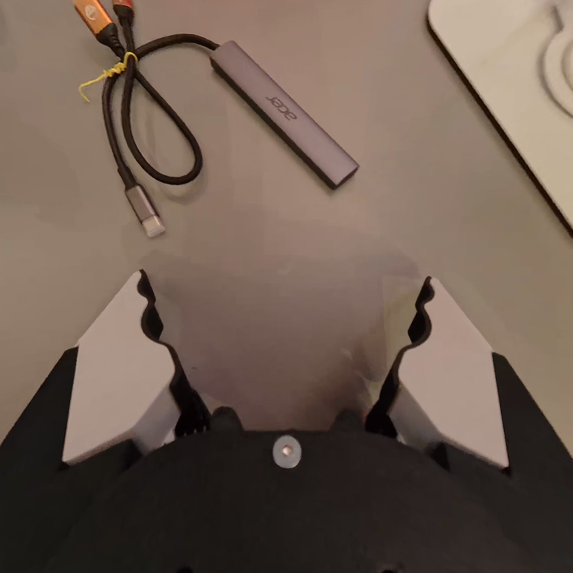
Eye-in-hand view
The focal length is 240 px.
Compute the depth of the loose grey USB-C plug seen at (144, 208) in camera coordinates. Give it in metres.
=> 0.139m
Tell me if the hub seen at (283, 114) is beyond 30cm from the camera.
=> No
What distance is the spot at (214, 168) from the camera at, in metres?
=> 0.153m
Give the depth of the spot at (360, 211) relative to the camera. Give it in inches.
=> 6.0in
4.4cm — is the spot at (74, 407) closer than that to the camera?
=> No
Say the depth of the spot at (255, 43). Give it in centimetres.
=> 17.0cm
